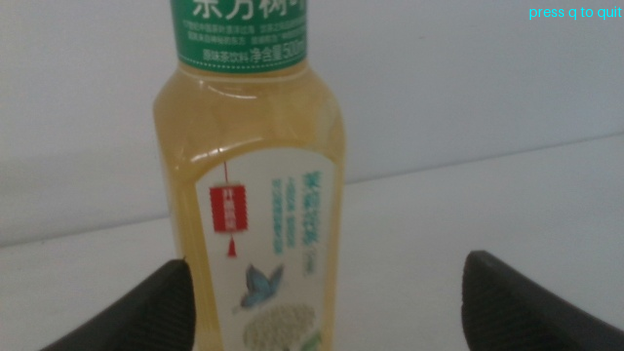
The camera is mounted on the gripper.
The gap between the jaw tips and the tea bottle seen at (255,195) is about 1.6 in.
